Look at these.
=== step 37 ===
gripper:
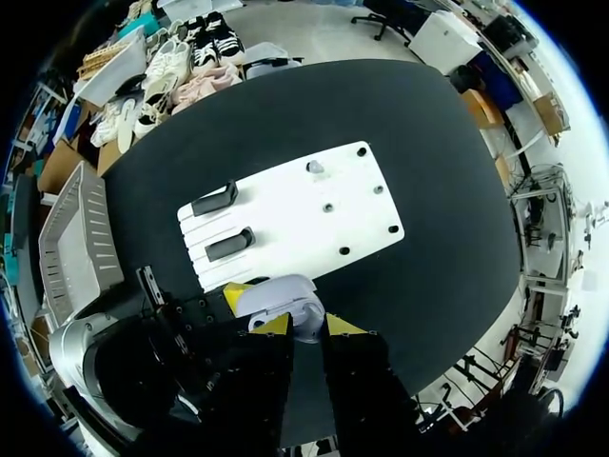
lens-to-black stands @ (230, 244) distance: 0.23 meters
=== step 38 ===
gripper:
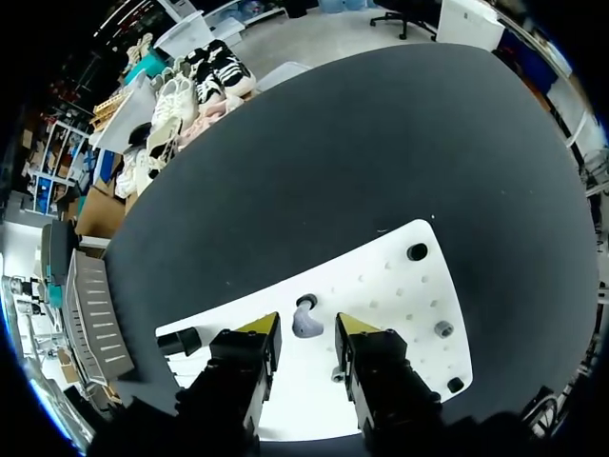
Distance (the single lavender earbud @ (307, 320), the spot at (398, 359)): 0.05 meters
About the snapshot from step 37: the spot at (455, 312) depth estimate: 0.30 meters
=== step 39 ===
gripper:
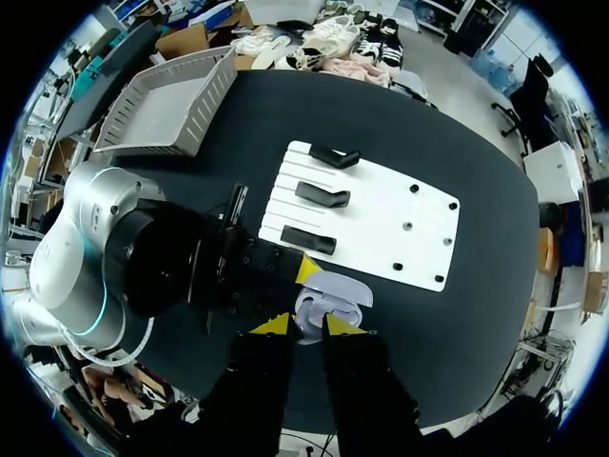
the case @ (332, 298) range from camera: 0.13 meters
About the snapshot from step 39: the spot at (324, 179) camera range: 0.28 meters
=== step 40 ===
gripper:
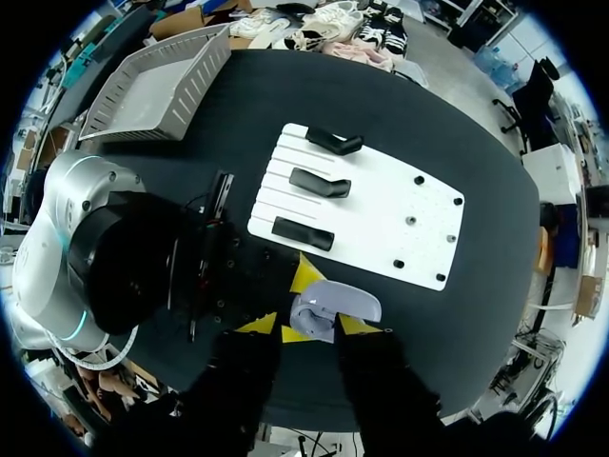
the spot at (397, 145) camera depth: 0.25 meters
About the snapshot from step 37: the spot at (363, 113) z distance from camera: 0.28 meters
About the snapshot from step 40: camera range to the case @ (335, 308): 0.10 meters
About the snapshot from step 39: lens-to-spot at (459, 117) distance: 1.07 meters
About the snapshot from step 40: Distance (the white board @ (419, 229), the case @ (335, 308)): 0.21 meters
